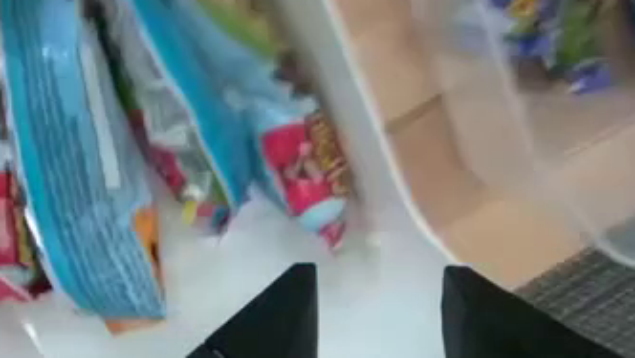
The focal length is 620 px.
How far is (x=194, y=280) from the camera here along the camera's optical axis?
8.76 inches

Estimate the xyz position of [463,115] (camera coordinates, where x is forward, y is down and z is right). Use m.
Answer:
(0.242, -0.025, 0.057)

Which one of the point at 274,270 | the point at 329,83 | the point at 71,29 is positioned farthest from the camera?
the point at 274,270

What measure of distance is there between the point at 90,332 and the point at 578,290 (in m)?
0.210

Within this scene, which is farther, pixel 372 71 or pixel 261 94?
pixel 372 71

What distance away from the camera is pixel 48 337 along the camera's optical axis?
0.690 ft

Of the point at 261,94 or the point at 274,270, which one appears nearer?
the point at 261,94

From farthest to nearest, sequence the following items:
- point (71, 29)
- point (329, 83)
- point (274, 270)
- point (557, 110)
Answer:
point (557, 110)
point (274, 270)
point (329, 83)
point (71, 29)

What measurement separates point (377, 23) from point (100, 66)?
0.344ft

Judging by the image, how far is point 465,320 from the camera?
9.0cm

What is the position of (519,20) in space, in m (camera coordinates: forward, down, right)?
(0.221, -0.057, 0.072)

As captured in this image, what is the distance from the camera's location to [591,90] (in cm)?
25.5

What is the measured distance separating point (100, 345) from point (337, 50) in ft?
0.431

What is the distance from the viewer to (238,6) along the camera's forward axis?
185 mm

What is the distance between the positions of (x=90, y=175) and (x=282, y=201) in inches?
2.36

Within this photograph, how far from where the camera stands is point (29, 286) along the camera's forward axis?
0.618 feet

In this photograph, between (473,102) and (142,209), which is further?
(473,102)

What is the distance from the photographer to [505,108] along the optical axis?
22.2 centimetres

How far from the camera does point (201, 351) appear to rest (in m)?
0.073

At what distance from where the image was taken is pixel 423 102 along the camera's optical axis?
244 mm

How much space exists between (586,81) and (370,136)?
11.4 cm

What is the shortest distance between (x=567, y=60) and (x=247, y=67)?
12.7cm

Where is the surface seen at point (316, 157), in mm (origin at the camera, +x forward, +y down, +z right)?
(201, -7, 0)
